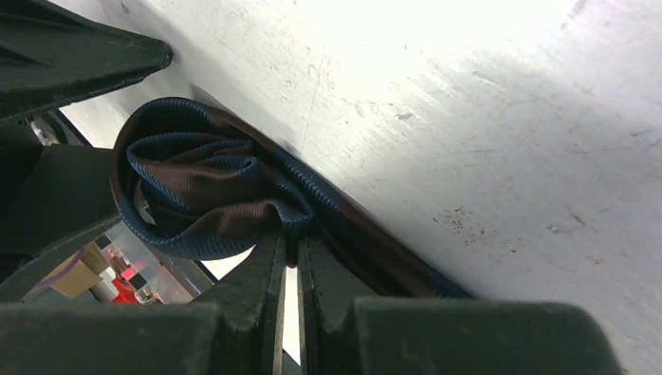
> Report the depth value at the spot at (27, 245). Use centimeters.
16.2 cm.
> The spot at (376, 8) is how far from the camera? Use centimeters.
7.8 cm.
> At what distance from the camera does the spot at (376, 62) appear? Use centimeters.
8.6 cm.
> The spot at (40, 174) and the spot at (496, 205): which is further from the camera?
The spot at (40, 174).
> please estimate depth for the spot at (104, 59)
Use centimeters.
12.9 cm.
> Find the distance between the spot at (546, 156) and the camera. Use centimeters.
7.4 cm.
